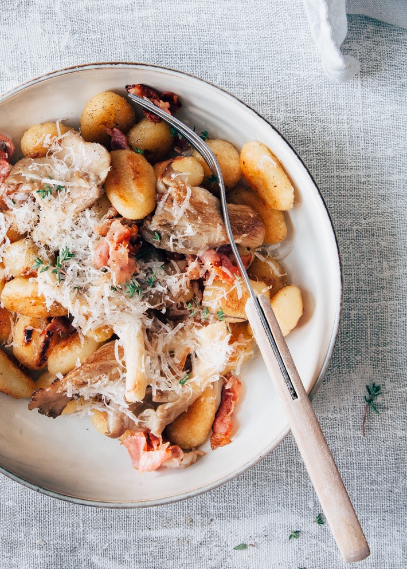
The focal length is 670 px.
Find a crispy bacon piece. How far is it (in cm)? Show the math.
Pixel: (225, 412)
Opposite edges: (213, 450), (234, 375)
Apparent size = sqrt((234 - 213)^2 + (450 - 375)^2) = 78 px
Real size: about 3.3 cm
Distance from the camera = focal length * real size / apparent size = 670 * 3.3 / 78 = 28.3 cm
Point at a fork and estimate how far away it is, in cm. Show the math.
Pixel: (286, 385)
Opposite edges: (132, 93), (359, 560)
Apparent size = sqrt((359 - 132)^2 + (560 - 93)^2) = 519 px
Real size: about 18.8 cm
Distance from the camera = focal length * real size / apparent size = 670 * 18.8 / 519 = 24.3 cm
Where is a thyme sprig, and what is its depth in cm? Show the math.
Pixel: (371, 402)
Opposite edges: (362, 436), (375, 384)
Apparent size = sqrt((375 - 362)^2 + (436 - 384)^2) = 54 px
Real size: about 2.5 cm
Distance from the camera = focal length * real size / apparent size = 670 * 2.5 / 54 = 31.0 cm
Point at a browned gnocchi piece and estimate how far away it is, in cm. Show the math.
Pixel: (130, 184)
Opposite edges: (123, 150), (138, 218)
Apparent size = sqrt((138 - 123)^2 + (218 - 150)^2) = 70 px
Real size: about 2.8 cm
Distance from the camera = focal length * real size / apparent size = 670 * 2.8 / 70 = 26.8 cm
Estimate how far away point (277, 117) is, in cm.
30.3
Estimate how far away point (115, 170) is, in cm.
26.7
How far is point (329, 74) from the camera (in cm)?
30.1
